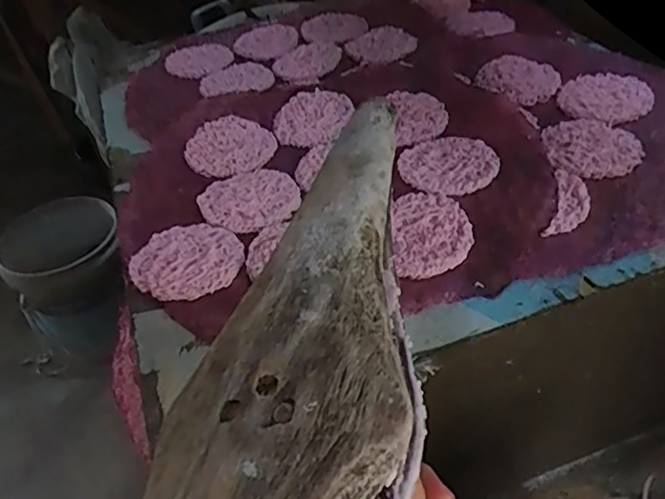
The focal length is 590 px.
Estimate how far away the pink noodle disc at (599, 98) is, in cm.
53.8
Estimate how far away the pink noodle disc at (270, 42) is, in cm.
71.8
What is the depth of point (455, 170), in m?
0.479
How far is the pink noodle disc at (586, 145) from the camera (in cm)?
49.2
